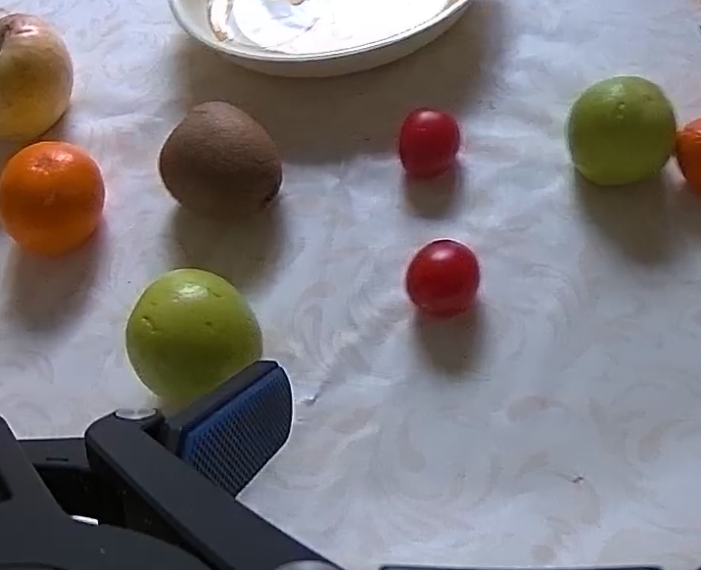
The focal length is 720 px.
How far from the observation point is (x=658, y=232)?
0.302 m

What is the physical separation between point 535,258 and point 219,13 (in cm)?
24.0

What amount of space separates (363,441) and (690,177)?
185 millimetres

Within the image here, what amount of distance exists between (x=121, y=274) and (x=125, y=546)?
0.285 metres

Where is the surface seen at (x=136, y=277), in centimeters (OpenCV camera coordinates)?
(-10.1, -0.1, 33.4)

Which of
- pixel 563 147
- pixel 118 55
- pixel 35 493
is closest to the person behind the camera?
pixel 35 493

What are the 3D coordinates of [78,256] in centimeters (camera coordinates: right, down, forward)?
(-13.6, -1.1, 34.6)

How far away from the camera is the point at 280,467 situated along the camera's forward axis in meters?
0.279

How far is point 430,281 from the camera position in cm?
28.7

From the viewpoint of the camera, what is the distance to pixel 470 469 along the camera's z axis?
26.7 centimetres

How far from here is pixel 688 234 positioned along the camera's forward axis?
0.984ft

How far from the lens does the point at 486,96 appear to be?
356 mm

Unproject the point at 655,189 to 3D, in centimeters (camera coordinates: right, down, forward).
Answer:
(14.0, -4.3, 31.3)

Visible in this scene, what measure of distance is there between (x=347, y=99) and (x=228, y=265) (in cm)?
10.9

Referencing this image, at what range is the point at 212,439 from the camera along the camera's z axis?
0.107 m

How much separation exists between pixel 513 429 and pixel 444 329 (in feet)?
0.168

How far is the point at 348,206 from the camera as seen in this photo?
33.5 centimetres

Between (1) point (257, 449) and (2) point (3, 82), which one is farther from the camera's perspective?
(2) point (3, 82)

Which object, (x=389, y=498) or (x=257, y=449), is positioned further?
(x=389, y=498)

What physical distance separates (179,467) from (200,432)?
2.0 cm

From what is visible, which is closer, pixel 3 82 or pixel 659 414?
pixel 659 414

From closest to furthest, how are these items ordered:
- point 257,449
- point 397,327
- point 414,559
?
point 257,449 → point 414,559 → point 397,327

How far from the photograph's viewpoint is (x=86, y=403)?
30.5 cm
